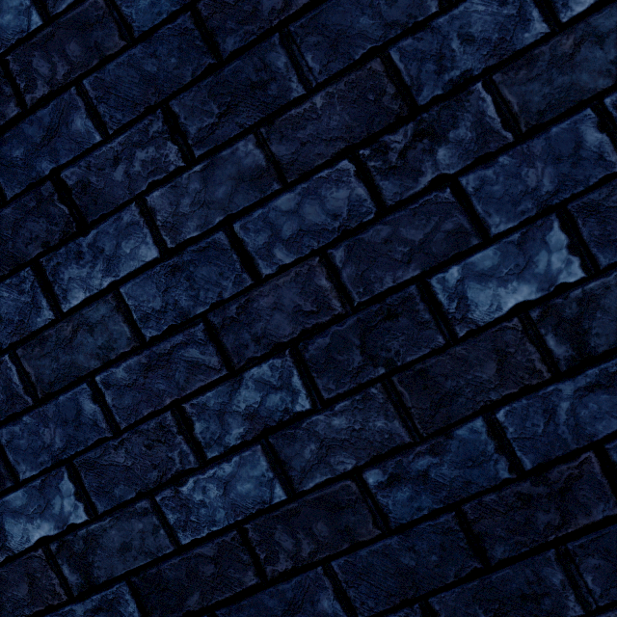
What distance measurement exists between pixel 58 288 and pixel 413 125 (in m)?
1.08

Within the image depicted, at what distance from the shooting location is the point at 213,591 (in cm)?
87

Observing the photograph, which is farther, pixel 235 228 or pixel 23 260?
pixel 23 260

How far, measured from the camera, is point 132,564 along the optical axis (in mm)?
895

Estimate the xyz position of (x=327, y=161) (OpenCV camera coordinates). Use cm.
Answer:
(5, -38, 81)

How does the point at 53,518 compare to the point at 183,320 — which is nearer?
the point at 183,320

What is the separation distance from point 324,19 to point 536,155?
64cm

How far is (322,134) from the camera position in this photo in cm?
81

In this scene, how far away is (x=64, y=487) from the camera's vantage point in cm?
91

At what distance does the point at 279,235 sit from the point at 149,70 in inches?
23.0

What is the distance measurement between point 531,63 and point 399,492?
44.2 inches

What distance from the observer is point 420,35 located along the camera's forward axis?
0.77 metres

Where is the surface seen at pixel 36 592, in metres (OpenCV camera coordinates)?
(-0.82, 0.86, 0.93)

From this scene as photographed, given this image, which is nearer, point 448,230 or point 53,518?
point 448,230

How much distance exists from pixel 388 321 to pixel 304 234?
319 millimetres

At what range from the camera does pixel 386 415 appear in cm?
81

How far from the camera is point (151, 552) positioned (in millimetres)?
888

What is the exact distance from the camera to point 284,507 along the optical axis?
844 millimetres

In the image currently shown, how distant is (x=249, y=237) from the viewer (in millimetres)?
834

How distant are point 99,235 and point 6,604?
1.16 metres

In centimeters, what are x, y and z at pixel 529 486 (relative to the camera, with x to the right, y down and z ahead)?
(56, 45, 78)
